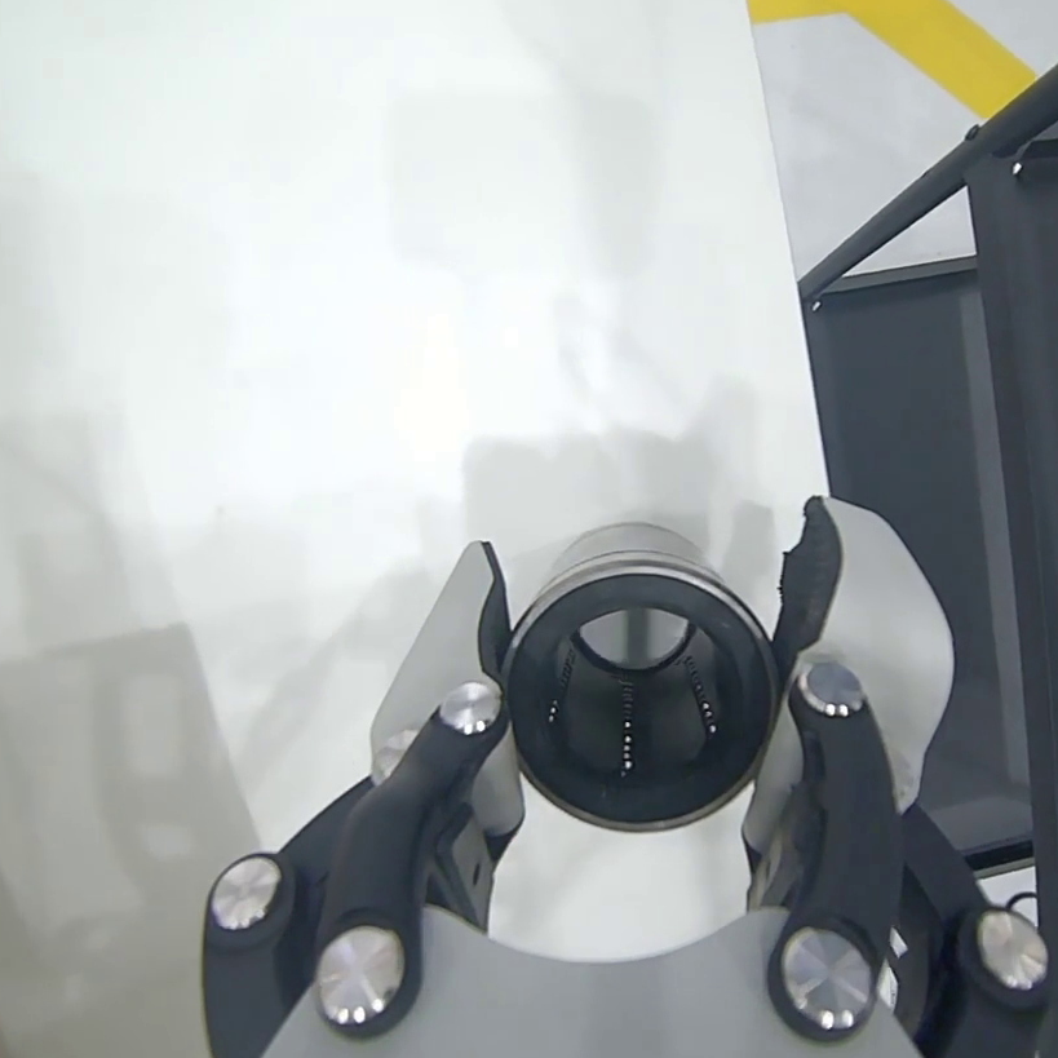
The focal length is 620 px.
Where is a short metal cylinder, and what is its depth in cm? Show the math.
Pixel: (656, 743)
Endpoints: (566, 810), (713, 569)
Size in pixels = √((713 - 566)² + (810 - 569)²) = 282 px
Physical size ≈ 5.1 cm
Distance = focal length × physical size / size in pixels = 620 × 5.1 / 282 = 11.2 cm
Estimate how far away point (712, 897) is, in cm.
19.7
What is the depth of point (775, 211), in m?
0.16
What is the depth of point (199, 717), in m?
0.17
